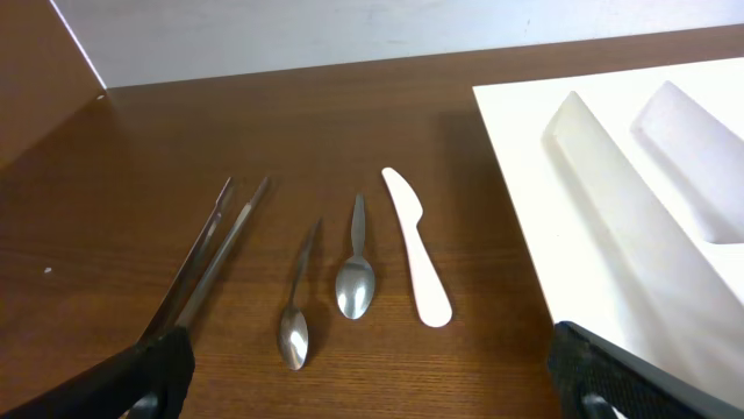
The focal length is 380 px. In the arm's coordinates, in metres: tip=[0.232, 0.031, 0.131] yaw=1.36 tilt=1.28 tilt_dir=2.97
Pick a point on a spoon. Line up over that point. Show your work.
Spoon: at (355, 279)
Spot straight below the gripper: below the picture
Gap right in the picture: about -0.029 m
Gap up in the picture: about 0.118 m
Picture right, in the arm's axes = (cos(yaw), sin(yaw)) = (cos(1.36), sin(1.36)) = (0.209, 0.978)
Picture up, in the arm's axes = (-sin(yaw), cos(yaw)) = (-0.978, 0.209)
Move = gap right * picture right + gap up * picture up = -0.029 * (0.209, 0.978) + 0.118 * (-0.978, 0.209) = (-0.121, -0.004) m
New position = tip + move = (0.232, 0.031) + (-0.121, -0.004) = (0.111, 0.027) m
Length of the move = sqrt((-0.121)^2 + (-0.004)^2) = 0.121 m
Lined up before the move (within 0.02 m)? 0.121 >= 0.02, so no
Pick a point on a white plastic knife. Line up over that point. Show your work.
White plastic knife: at (433, 302)
Spot straight below the gripper: below the picture
Gap right in the picture: about 0.025 m
Gap up in the picture: about 0.103 m
Picture right, in the arm's axes = (cos(yaw), sin(yaw)) = (cos(1.36), sin(1.36)) = (0.209, 0.978)
Picture up, in the arm's axes = (-sin(yaw), cos(yaw)) = (-0.978, 0.209)
Move = gap right * picture right + gap up * picture up = 0.025 * (0.209, 0.978) + 0.103 * (-0.978, 0.209) = (-0.096, 0.046) m
New position = tip + move = (0.232, 0.031) + (-0.096, 0.046) = (0.136, 0.077) m
Length of the move = sqrt((-0.096)^2 + 0.046^2) = 0.106 m
Lined up before the move (within 0.02 m)? 0.106 >= 0.02, so no
